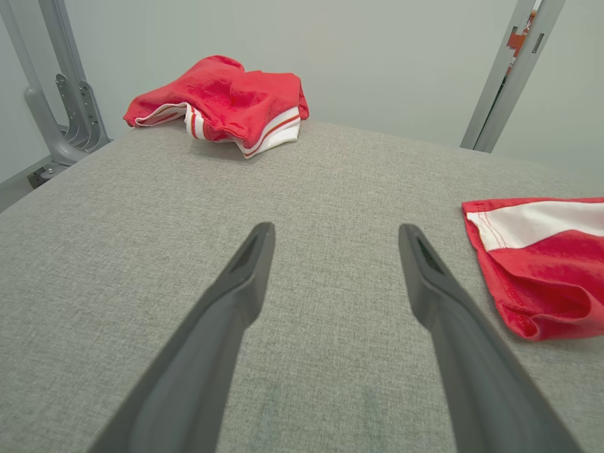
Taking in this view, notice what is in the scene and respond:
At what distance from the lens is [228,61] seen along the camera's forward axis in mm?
444

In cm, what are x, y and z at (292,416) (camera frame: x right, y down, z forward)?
(-0.4, 9.2, 15.1)

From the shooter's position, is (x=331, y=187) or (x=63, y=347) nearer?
(x=63, y=347)

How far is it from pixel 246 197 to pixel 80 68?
0.832 m

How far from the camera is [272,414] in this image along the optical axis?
5.97 inches

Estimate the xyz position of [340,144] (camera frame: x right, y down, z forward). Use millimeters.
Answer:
(47, -99, 362)

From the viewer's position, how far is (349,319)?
18.6cm

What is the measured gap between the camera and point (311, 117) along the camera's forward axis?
0.723m

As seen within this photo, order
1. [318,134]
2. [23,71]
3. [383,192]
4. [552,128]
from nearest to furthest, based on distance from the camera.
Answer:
[383,192], [318,134], [552,128], [23,71]

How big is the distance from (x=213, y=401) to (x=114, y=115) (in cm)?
100.0

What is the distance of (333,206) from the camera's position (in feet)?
0.861

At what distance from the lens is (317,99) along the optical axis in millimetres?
694

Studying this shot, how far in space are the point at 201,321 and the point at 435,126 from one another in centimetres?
72.1

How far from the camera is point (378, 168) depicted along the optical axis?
12.45 inches

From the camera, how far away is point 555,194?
306 mm

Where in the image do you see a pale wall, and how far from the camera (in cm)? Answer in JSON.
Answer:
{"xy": [365, 50], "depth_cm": 60.6}

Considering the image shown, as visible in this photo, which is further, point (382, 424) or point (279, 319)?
point (279, 319)

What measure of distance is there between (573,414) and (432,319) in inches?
6.07
